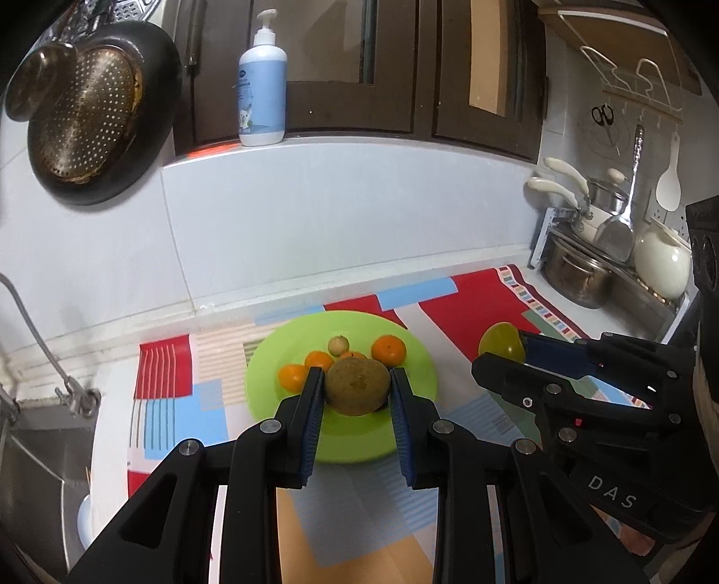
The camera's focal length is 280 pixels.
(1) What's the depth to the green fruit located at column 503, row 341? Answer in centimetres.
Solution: approx. 13.2cm
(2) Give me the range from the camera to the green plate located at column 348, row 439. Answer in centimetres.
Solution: approx. 24.7cm
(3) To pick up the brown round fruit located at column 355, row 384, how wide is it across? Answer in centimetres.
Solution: approx. 2.6cm
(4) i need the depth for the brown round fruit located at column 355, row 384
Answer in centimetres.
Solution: approx. 10.4cm
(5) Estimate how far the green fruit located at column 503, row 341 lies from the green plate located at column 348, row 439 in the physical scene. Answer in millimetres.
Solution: approx. 182mm
